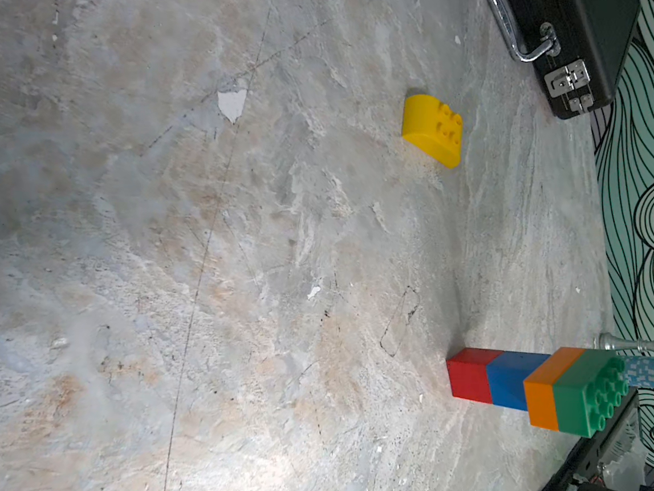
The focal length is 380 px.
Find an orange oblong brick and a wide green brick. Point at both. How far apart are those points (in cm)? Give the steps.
Orange oblong brick: pixel (541, 381), depth: about 25.9 cm
Wide green brick: pixel (590, 389), depth: about 24.4 cm
Offset in the image plane: about 2.4 cm
Depth offset = 25.9 - 24.4 = 1.5 cm
Total distance = sqrt(offset in the image plane^2 + depth offset^2) = sqrt(2.4^2 + 1.5^2) = 2.8 cm
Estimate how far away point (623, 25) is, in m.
0.475
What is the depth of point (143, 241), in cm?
18.8
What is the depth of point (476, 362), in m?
0.317
